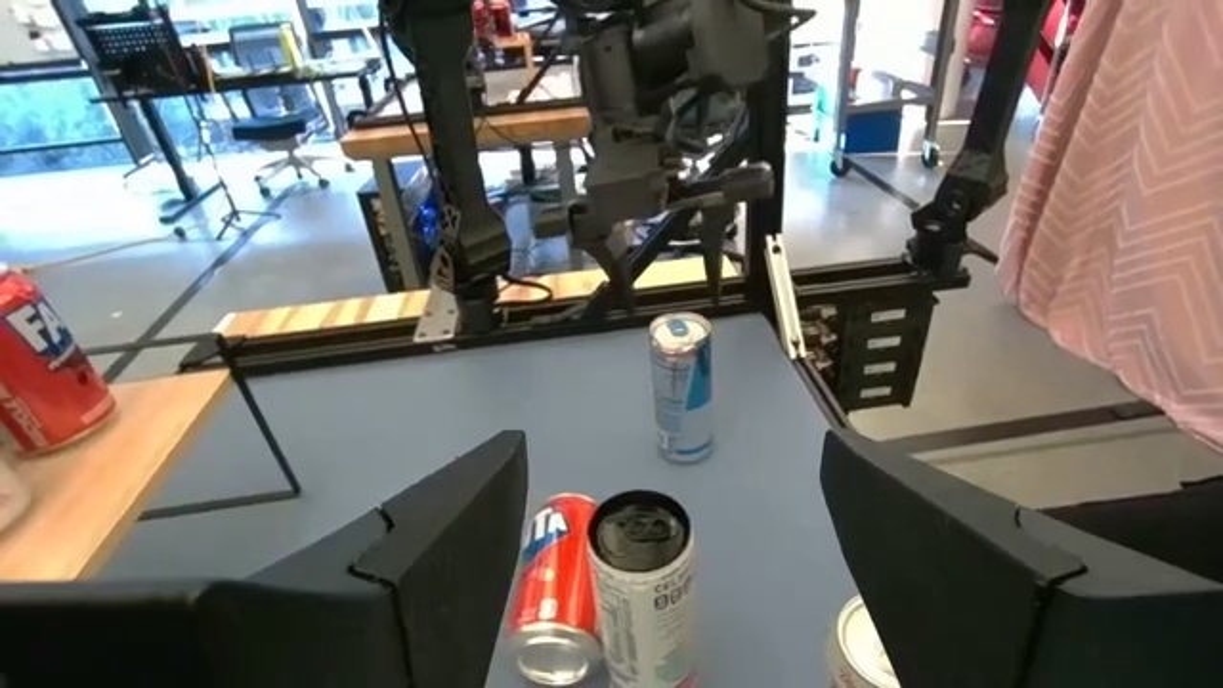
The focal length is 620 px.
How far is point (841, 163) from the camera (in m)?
3.417
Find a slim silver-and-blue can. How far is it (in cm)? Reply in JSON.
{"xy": [681, 388], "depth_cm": 52.6}
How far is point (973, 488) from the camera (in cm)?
7.9
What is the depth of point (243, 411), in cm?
67.9
